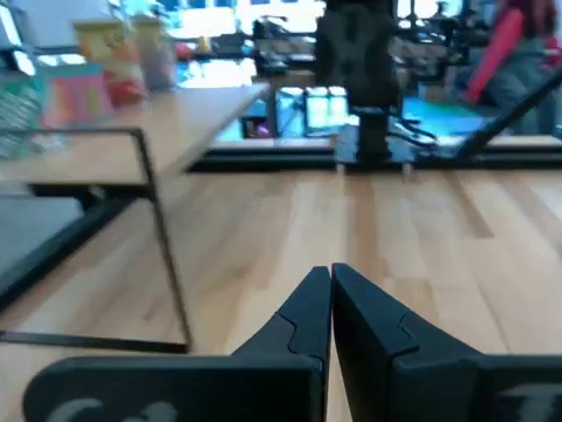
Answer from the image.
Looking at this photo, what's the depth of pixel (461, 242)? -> Somewhere near 43.0 cm.
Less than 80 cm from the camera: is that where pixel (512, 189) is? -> yes
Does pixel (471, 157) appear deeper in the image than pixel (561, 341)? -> yes
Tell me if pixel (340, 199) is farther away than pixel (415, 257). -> yes
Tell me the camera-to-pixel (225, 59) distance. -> Somewhere near 331.0 cm.
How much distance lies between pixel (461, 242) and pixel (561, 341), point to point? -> ~15.4 cm
